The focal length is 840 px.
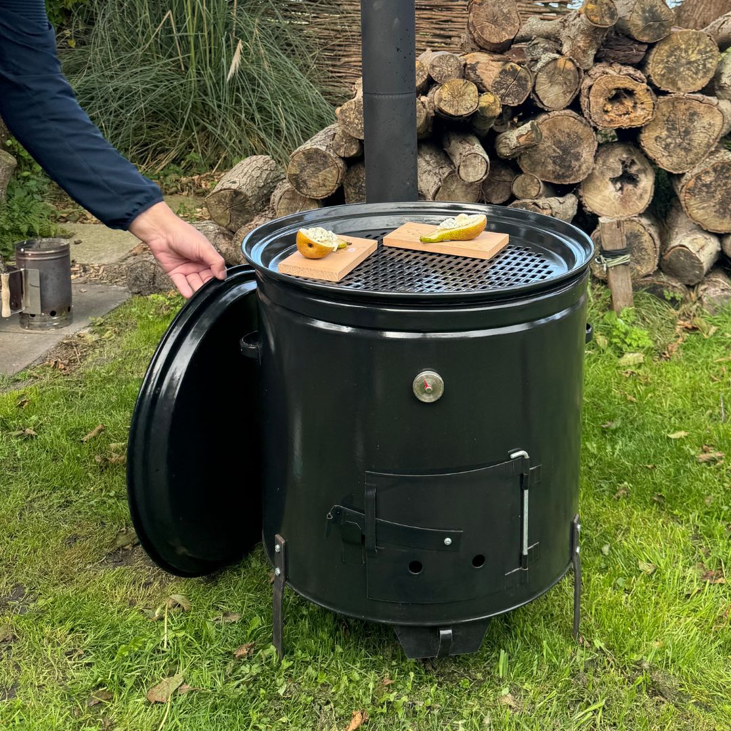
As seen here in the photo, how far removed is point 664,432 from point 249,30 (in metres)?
5.58

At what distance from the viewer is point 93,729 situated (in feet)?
7.48

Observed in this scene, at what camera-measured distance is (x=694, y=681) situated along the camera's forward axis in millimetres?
2463

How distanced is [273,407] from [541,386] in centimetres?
73

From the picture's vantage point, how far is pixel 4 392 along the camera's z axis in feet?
13.8

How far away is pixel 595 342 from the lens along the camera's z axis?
4.60 metres

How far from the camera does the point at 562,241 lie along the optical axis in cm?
248

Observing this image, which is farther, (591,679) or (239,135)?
(239,135)

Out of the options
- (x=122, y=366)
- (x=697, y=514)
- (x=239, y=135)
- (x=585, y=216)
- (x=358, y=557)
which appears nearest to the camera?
(x=358, y=557)

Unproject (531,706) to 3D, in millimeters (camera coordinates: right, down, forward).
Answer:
(469, 964, 2381)

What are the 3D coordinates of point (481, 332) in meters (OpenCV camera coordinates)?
(0.28, -0.08, 2.04)

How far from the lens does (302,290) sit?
6.90 ft

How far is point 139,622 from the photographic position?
2.69m

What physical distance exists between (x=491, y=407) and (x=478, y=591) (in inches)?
20.9

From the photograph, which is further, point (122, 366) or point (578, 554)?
point (122, 366)

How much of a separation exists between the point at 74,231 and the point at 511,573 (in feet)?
18.0

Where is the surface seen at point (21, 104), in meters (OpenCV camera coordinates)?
(-1.01, -0.76, 2.47)

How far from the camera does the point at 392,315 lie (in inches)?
78.9

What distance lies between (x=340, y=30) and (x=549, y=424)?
6.89 meters

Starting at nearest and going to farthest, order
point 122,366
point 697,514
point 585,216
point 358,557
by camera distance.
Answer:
point 358,557 < point 697,514 < point 122,366 < point 585,216

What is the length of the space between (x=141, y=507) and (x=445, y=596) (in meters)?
0.94

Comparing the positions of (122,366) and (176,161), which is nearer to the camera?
(122,366)

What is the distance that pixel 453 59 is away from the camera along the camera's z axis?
4.80 metres
